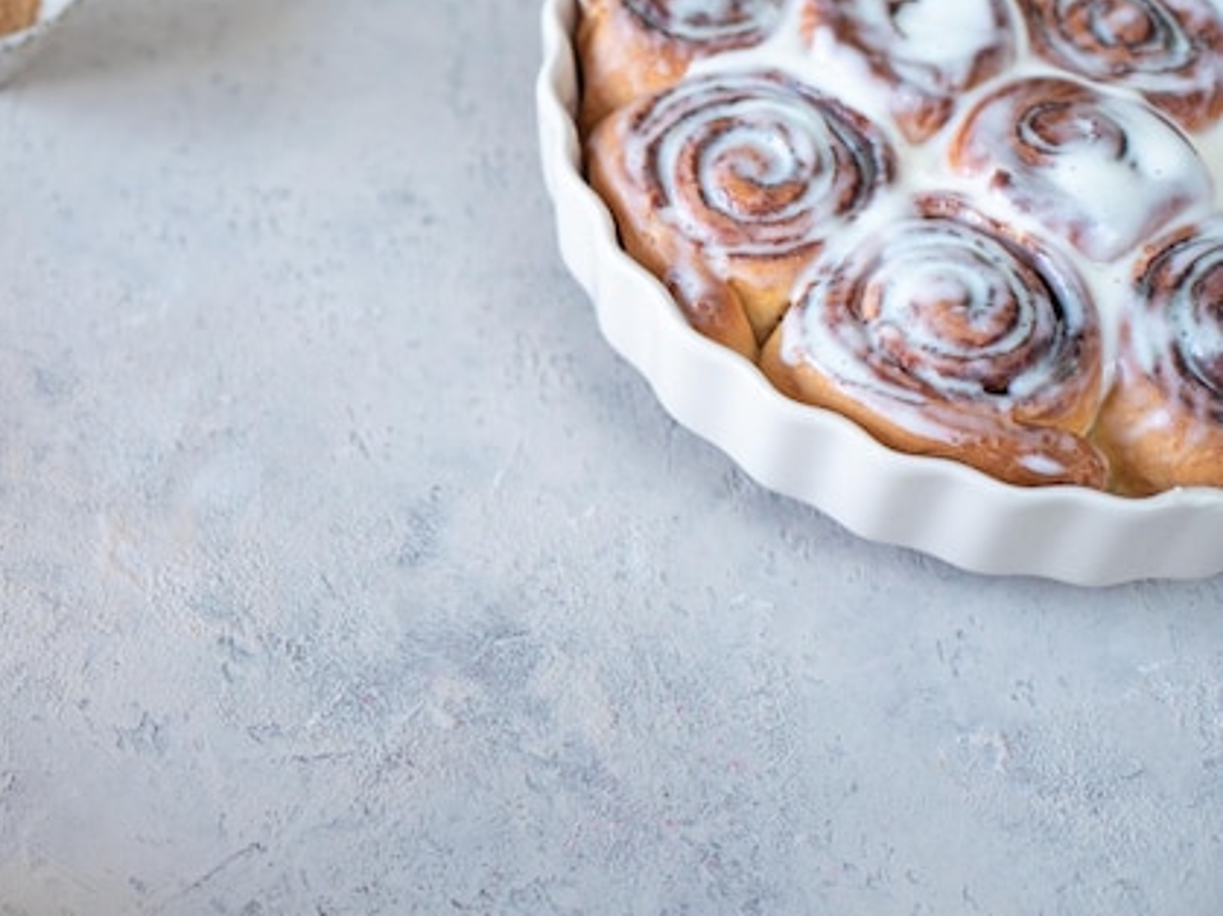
Report the depth value at the spot at 261,252.

85.1 cm.

What distance is the cinnamon roll at 953,345 from the camera at?

74.9 cm.

How far does the camera sit from the spot at 272,269?

84.7 cm.

What's the depth of the spot at 1133,398 in this frame?

75.3 cm.

Let me know the depth of the spot at 1093,439.

75.8 cm.

